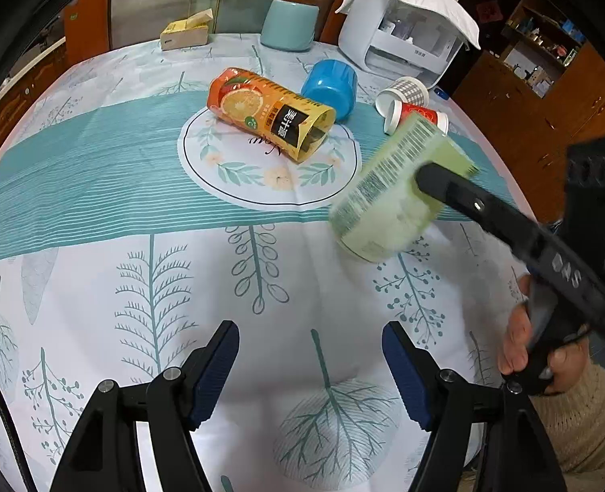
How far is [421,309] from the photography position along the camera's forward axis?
0.19m

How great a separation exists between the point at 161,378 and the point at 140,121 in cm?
28.7

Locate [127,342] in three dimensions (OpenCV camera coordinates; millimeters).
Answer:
(-119, 62, 126)

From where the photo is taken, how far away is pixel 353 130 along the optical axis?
0.29 meters

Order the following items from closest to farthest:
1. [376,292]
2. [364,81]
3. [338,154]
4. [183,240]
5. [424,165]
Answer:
1. [424,165]
2. [183,240]
3. [376,292]
4. [338,154]
5. [364,81]

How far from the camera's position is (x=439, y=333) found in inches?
7.32

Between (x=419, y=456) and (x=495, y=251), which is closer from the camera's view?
(x=419, y=456)

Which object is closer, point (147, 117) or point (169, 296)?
point (169, 296)

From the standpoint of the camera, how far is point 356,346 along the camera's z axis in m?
0.17

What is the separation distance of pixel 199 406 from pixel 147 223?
0.16 meters

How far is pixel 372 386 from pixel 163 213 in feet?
0.68

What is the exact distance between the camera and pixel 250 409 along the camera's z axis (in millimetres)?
128

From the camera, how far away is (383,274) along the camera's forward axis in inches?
7.87

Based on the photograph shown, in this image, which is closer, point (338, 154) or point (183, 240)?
point (183, 240)

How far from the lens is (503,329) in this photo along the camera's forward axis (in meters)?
0.21

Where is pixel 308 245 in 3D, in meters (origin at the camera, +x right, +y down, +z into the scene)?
(0.005, -0.001, 0.195)

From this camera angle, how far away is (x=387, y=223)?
0.510ft

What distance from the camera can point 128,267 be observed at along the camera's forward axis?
14.9cm

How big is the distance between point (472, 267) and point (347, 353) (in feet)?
0.62

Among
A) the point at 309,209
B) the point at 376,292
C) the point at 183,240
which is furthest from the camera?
the point at 309,209

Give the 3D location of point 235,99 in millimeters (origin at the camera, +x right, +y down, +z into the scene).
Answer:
(-63, -139, 198)

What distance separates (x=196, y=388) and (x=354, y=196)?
0.489 ft

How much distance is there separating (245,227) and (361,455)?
193 millimetres
